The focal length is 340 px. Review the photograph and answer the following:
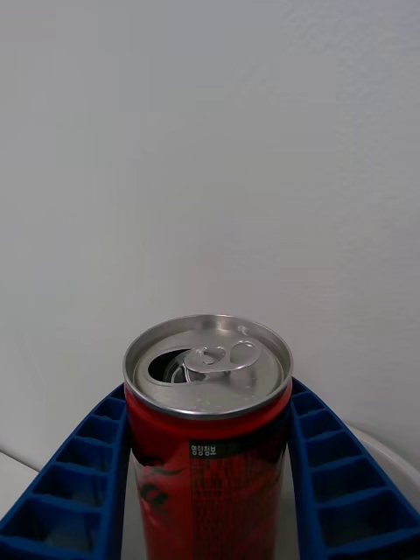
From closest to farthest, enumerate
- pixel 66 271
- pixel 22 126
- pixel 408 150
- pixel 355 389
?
1. pixel 408 150
2. pixel 355 389
3. pixel 22 126
4. pixel 66 271

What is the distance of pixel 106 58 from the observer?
0.237 metres

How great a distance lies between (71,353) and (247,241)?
10.19 inches

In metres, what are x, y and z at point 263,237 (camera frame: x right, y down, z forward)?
(0.039, -0.030, 0.242)

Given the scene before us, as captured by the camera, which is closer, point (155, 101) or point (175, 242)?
point (155, 101)

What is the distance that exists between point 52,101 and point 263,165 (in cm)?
17.9

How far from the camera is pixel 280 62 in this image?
0.196 m

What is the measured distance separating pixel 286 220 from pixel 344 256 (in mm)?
45

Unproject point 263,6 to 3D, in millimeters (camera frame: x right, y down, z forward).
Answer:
(31, -152, 189)

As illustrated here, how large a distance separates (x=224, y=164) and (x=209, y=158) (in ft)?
0.038

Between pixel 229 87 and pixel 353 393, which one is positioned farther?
pixel 353 393

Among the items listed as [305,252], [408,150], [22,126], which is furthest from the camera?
[22,126]

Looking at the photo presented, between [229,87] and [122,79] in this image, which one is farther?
[122,79]

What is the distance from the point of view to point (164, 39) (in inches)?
8.50

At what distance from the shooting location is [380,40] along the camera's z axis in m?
0.174

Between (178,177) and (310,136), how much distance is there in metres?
0.095

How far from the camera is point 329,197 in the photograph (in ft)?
0.702

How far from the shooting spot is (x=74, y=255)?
326 millimetres

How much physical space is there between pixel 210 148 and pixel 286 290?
0.374 ft

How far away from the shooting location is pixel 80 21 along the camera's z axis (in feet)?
0.766

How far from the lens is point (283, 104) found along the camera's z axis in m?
0.204

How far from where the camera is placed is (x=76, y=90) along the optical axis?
256 millimetres

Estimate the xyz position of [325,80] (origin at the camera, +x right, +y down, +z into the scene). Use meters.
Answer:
(0.065, -0.112, 0.190)
